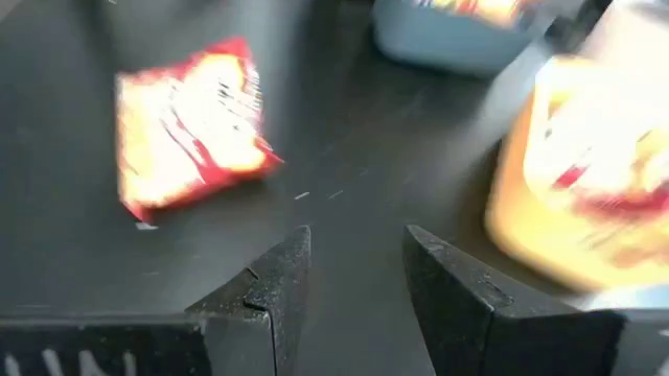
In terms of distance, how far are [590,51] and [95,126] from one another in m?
0.48

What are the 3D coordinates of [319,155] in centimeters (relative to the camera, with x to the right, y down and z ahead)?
(-1.2, -3.2, 31.9)

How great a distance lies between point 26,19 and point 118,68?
0.11 metres

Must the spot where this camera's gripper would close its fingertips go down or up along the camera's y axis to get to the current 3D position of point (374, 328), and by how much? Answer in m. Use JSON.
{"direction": "down", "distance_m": 0.080}

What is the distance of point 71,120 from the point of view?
0.912ft

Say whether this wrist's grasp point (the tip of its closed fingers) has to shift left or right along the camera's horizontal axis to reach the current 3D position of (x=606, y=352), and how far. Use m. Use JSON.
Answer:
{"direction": "right", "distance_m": 0.020}

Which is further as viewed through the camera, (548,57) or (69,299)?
(548,57)

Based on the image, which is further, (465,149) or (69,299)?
(465,149)

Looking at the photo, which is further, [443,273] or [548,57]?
[548,57]

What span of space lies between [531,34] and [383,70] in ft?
0.57

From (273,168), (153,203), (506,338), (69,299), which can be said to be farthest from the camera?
(273,168)

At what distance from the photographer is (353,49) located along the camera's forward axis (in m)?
0.43

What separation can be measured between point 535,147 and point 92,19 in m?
0.45

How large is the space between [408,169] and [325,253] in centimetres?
12.6

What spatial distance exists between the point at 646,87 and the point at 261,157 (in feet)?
1.22

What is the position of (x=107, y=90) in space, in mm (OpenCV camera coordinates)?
(-203, -89, 304)

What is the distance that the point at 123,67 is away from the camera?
1.069 feet

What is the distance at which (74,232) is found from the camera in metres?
0.23

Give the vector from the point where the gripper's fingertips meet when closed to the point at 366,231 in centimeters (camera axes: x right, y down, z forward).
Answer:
(1.7, 1.7, 17.5)

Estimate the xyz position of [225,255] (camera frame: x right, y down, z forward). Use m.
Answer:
(-0.077, 0.048, 0.245)

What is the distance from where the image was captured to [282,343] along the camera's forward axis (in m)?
0.07

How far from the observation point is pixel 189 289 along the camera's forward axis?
0.23 metres

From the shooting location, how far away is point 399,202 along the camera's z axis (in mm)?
310

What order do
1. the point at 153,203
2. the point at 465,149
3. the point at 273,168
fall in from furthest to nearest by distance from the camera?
the point at 465,149, the point at 273,168, the point at 153,203

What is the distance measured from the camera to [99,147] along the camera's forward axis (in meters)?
0.27

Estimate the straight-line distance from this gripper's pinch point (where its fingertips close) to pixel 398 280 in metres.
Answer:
0.17

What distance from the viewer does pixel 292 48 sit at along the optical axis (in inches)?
15.90
